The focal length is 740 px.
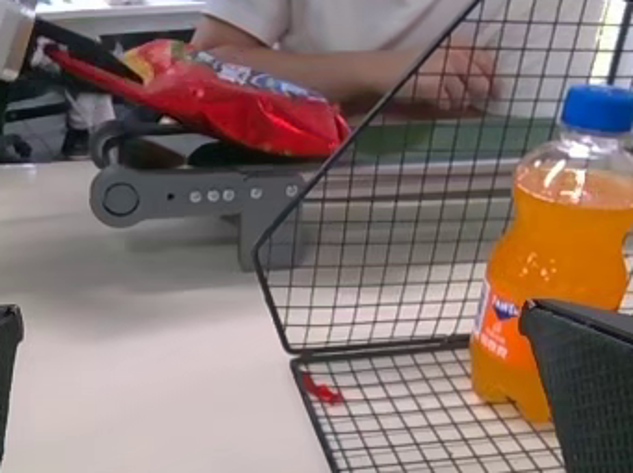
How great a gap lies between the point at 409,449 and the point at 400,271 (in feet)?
0.606

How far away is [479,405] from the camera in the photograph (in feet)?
1.282

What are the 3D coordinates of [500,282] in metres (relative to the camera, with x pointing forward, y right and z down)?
(0.361, 0.085, 0.022)

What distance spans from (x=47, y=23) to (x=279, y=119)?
15.5cm

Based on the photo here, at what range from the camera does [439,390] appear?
399mm

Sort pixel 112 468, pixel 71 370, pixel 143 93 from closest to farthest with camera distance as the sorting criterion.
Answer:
pixel 112 468 < pixel 71 370 < pixel 143 93

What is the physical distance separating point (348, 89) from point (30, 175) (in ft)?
1.229

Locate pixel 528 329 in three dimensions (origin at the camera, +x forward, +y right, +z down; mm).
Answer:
(108, 29, 13)

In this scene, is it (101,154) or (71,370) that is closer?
(71,370)

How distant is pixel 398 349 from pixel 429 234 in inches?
6.05

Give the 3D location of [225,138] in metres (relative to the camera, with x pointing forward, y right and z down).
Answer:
(0.478, -0.059, -0.064)

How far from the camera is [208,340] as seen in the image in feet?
1.397

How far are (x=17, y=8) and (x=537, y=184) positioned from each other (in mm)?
287

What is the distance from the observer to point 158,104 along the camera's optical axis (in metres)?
0.472

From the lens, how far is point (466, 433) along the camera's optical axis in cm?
36.9

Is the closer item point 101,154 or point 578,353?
point 578,353

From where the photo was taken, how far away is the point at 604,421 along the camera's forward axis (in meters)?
0.087

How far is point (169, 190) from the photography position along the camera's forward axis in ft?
1.526

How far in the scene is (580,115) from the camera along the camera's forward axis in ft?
1.086

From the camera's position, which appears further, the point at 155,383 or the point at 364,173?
the point at 364,173

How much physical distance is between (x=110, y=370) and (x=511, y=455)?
0.685 ft

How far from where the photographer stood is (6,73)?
0.404 meters

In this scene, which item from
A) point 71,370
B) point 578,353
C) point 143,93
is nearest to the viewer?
point 578,353
